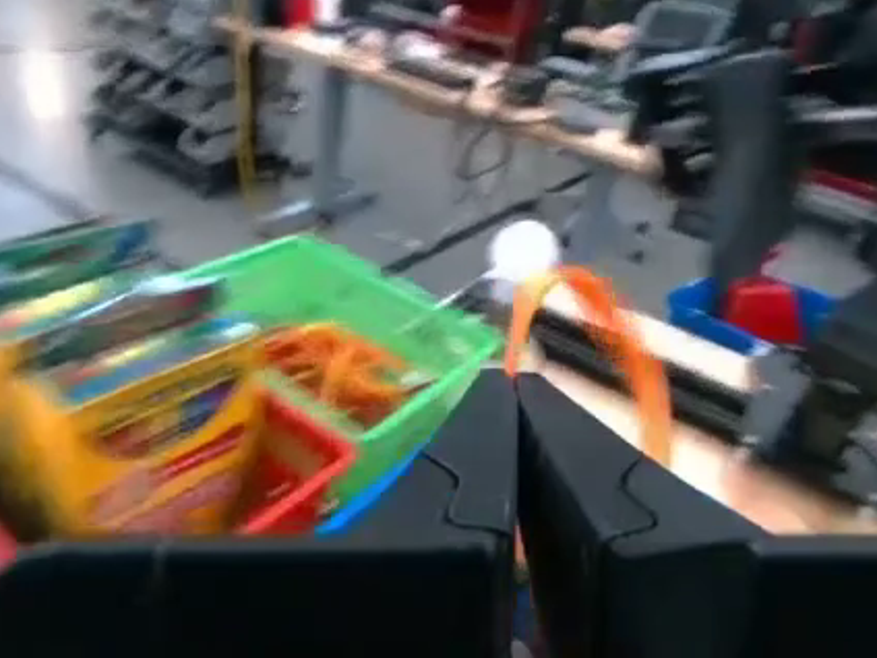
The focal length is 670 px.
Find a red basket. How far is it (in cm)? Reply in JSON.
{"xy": [288, 512], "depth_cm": 22.9}
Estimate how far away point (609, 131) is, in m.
1.890
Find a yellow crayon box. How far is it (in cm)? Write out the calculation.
Pixel: (141, 450)
Edges: (29, 460), (259, 432)
Span in the image = sqrt((259 - 29)^2 + (460 - 432)^2) = 232 px
Real span: about 8.0 cm
Depth = focal length * real span / span in the image = 670 * 8.0 / 232 = 23.1 cm
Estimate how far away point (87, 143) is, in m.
3.152
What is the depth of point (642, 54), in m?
2.611
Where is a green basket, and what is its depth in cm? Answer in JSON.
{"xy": [296, 282], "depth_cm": 41.2}
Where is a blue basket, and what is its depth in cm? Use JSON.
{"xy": [691, 296], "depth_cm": 214.3}
